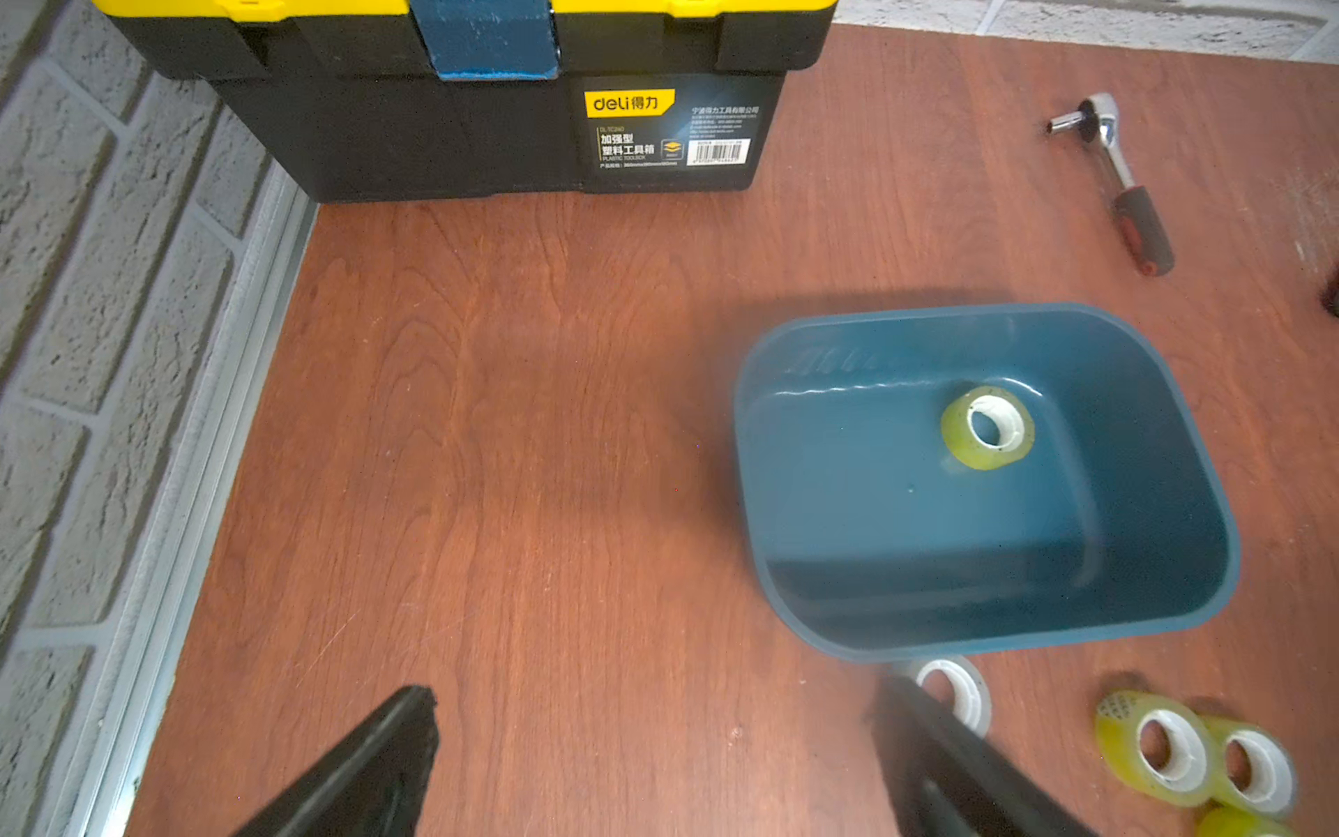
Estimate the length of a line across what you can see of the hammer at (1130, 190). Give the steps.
Real size ≈ 13.4 cm
Endpoints: (1076, 110), (1171, 251)
Size in pixels = √((1171 − 1076)² + (251 − 110)²) = 170 px
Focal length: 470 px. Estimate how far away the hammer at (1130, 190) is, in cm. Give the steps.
Distance = focal length × real size ÷ size in pixels = 470 × 13.4 ÷ 170 = 37.0 cm
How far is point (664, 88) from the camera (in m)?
0.278
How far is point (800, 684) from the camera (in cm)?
27.1
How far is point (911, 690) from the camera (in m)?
0.091
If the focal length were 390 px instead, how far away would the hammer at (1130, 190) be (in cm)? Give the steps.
Distance = focal length × real size ÷ size in pixels = 390 × 13.4 ÷ 170 = 30.7 cm
